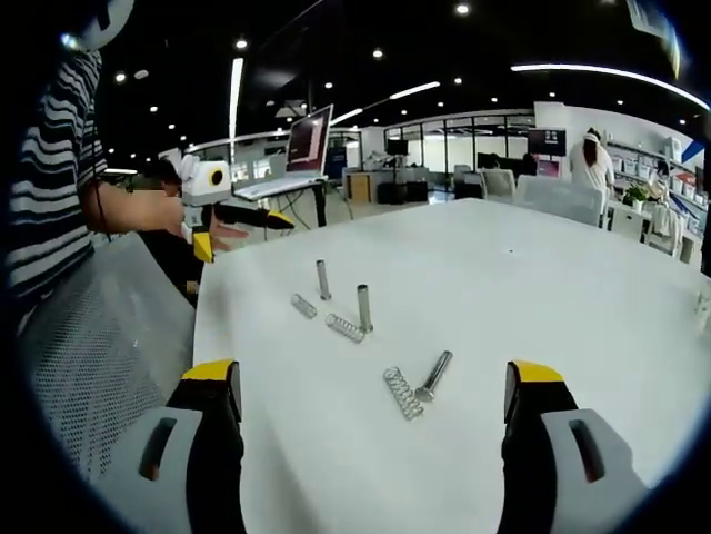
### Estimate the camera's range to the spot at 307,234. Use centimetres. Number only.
67.4

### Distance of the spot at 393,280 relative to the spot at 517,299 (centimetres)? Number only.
19.5

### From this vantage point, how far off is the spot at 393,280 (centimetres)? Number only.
37.4

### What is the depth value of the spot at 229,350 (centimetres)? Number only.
23.4

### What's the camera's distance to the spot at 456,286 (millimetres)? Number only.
339

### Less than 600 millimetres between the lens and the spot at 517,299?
yes

